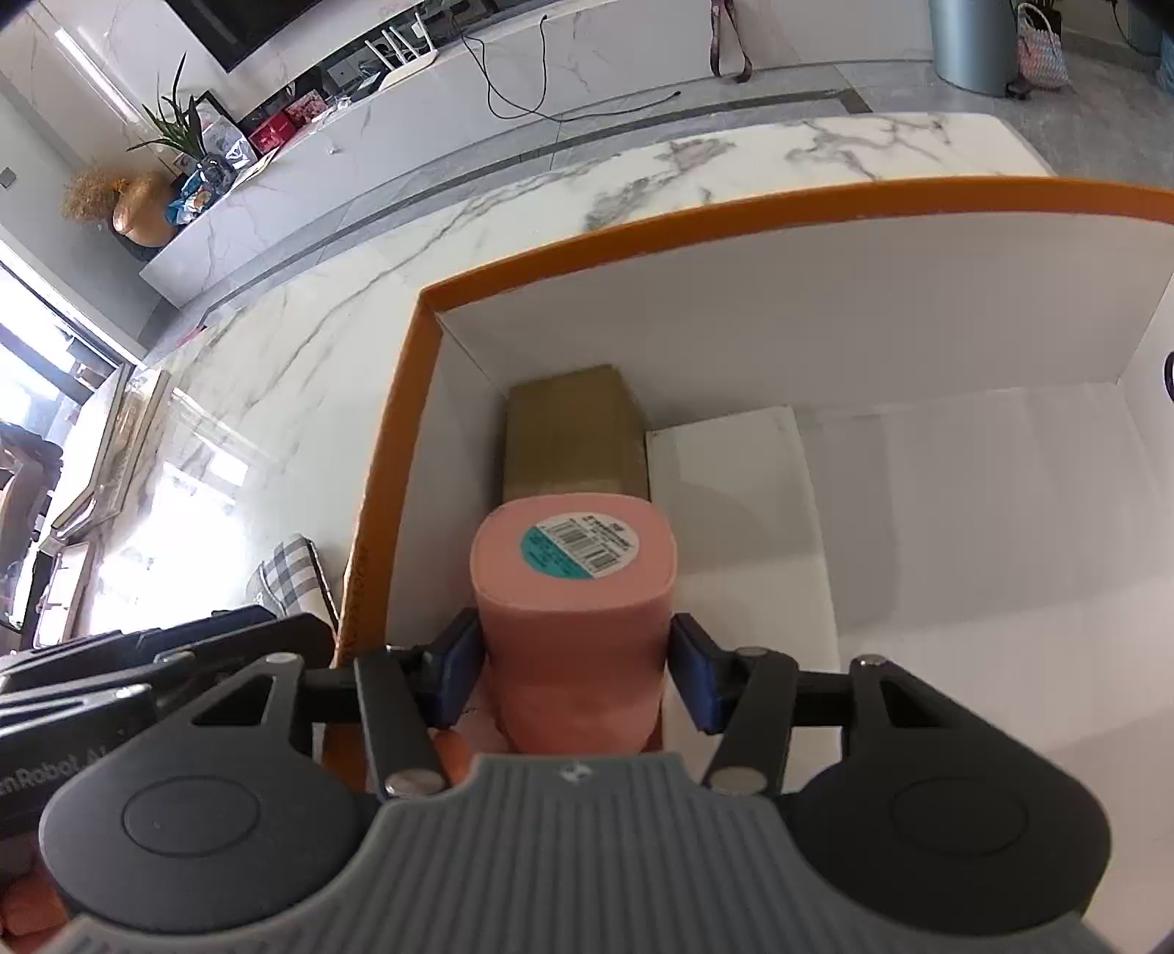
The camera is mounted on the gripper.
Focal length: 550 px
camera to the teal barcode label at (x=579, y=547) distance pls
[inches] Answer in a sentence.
The range from the camera to the teal barcode label at (x=579, y=547) is 5.3 inches.

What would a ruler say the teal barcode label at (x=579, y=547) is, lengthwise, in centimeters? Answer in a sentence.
Taking its longest dimension, the teal barcode label at (x=579, y=547) measures about 2.9 centimeters.

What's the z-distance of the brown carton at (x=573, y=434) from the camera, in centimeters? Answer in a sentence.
The range from the camera to the brown carton at (x=573, y=434) is 19.0 centimeters.

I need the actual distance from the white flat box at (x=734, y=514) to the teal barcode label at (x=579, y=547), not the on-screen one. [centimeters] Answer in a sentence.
A string stretched from the white flat box at (x=734, y=514) to the teal barcode label at (x=579, y=547) would measure 7.7 centimeters.

